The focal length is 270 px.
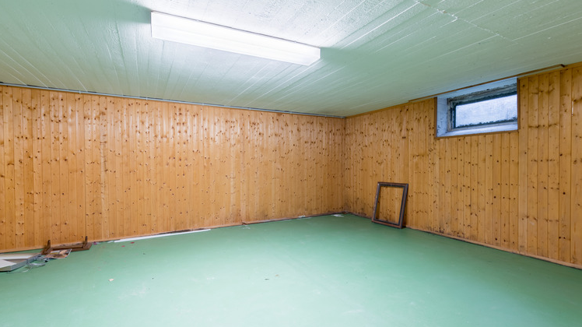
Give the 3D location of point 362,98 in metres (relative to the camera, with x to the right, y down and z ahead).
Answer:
(1.25, -1.14, 4.71)

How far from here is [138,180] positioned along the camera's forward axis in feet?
15.0

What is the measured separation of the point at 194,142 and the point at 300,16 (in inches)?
140

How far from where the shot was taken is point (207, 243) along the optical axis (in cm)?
420

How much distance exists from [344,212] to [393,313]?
14.3ft

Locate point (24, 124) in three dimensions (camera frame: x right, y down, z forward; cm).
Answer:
(-385, -56, 392)

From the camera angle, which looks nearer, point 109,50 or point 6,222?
point 109,50

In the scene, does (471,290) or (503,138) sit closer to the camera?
(471,290)

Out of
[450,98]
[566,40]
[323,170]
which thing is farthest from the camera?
[323,170]

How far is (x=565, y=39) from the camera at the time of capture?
2.42 m

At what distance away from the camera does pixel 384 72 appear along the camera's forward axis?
3.30 metres

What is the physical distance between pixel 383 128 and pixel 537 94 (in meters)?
2.54

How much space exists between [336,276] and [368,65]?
7.83ft

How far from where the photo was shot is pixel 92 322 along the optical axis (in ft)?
6.96

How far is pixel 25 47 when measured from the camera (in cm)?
258

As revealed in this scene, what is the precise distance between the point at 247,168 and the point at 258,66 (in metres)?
2.78

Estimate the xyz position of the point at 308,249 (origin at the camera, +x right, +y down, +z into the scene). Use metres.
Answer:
(0.25, 1.24, 3.88)

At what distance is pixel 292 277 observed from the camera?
2.94 metres

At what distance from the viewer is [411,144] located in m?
5.08

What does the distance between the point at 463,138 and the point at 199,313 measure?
4372 millimetres

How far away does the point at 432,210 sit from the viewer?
4.75 m

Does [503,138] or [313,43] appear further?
[503,138]

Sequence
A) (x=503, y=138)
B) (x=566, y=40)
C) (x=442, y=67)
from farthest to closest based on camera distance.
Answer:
(x=503, y=138) > (x=442, y=67) > (x=566, y=40)
